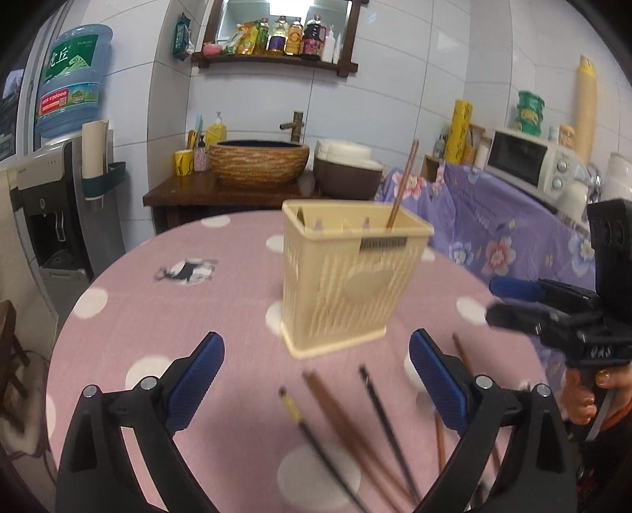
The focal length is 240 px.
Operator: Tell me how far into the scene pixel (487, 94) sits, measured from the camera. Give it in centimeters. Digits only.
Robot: 81
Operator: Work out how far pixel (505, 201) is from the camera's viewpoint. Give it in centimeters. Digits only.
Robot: 70
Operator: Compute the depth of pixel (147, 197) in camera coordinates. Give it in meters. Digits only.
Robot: 0.64
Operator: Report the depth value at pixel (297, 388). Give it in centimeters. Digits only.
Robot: 23
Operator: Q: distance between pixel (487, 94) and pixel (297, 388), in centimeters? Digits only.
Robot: 152
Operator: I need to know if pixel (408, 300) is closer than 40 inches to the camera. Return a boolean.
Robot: True
